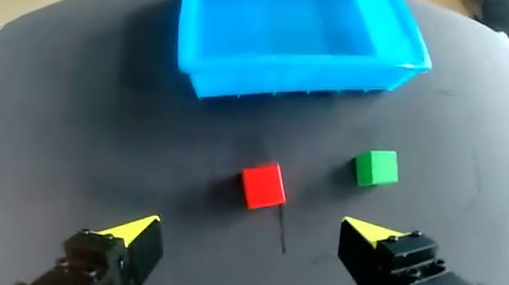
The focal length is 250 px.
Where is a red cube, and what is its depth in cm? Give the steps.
Pixel: (263, 184)
Edge pixels: (258, 165), (267, 206)
Span in pixels = sqrt((267 - 258)^2 + (206 - 165)^2) = 42 px
Physical span: about 3.3 cm
Depth = focal length * physical span / span in pixels = 250 * 3.3 / 42 = 19.6 cm
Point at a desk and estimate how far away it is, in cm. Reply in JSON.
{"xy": [64, 126], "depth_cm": 21.0}
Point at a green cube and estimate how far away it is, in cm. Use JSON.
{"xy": [375, 168], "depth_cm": 19.8}
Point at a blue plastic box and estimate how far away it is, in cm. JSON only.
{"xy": [296, 82], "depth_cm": 21.7}
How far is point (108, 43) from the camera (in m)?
0.24
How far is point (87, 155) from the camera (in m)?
0.20
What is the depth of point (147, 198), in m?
0.20
